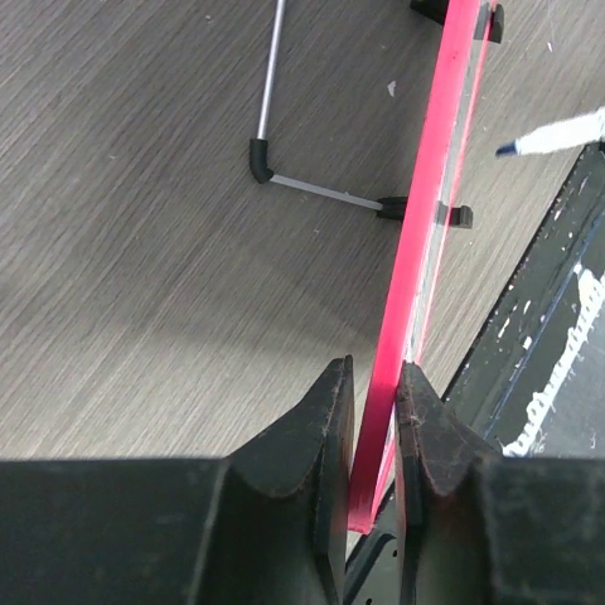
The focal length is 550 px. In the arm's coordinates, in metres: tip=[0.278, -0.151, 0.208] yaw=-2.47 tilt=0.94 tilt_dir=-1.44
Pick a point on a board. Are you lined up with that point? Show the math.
Board: pixel (465, 34)
Spot straight below the gripper: (173, 307)
Offset right in the image ≈ 0.007 m
Offset up in the image ≈ 0.081 m
Image right, in the arm's axes = (cos(yaw), sin(yaw)) = (cos(-2.47), sin(-2.47)) = (-0.783, -0.622)
Image up, in the arm's axes = (-sin(yaw), cos(yaw)) = (0.622, -0.783)
Move = offset right · image right + offset up · image up = 0.007 · (-0.783, -0.622) + 0.081 · (0.622, -0.783) = (0.045, -0.068) m
New position = tip + move = (0.278, -0.151) + (0.045, -0.068) = (0.323, -0.219) m
Distance to move = √(0.045² + (-0.068)²) = 0.082 m
Lined up (within 0.02 m)? 0.082 ≥ 0.02, so no
